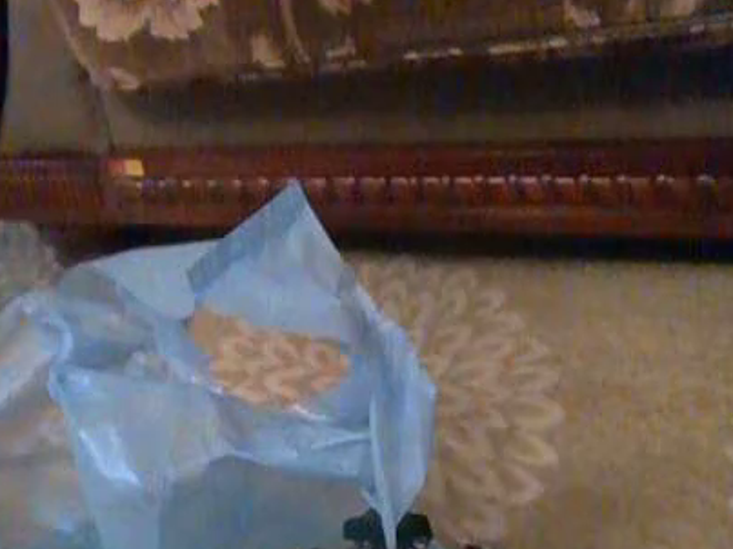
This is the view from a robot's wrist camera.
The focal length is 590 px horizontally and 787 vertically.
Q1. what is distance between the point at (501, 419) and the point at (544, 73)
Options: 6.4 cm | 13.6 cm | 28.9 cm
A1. 28.9 cm

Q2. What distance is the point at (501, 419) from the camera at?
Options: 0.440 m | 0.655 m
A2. 0.655 m

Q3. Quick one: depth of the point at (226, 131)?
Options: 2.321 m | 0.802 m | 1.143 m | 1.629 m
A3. 0.802 m

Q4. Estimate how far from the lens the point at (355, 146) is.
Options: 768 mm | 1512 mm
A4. 768 mm

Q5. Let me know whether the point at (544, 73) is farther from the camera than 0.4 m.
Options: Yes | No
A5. Yes

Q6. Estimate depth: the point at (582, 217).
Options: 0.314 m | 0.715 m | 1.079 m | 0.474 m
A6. 0.715 m

